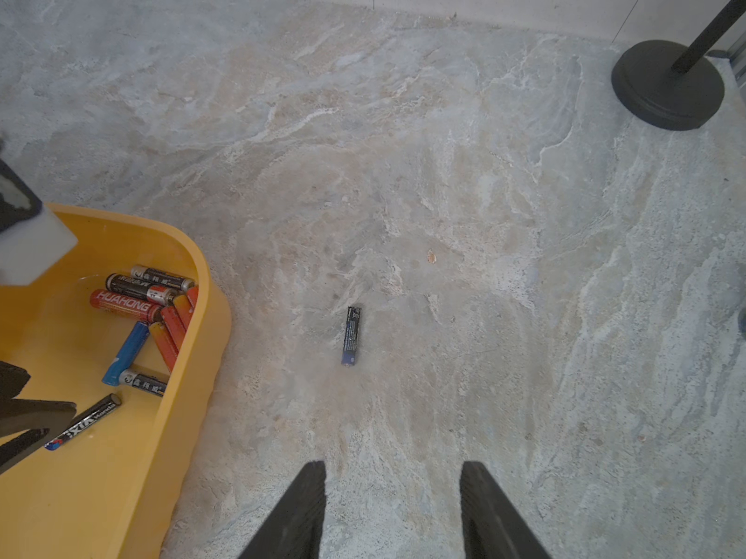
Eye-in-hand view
Which lies nearer to the arm's fingertips, the shallow yellow plastic storage box at [84, 501] or the black battery at [351, 334]? -> the black battery
How far left or right should I steer the arm to line up with the orange-red battery at [161, 336], in centimetres? -> left 17.2 cm
After a 20 cm push forward along its pointing axis, is the end effector still shy of the orange-red battery at [161, 336]? Reply YES or NO. -> NO
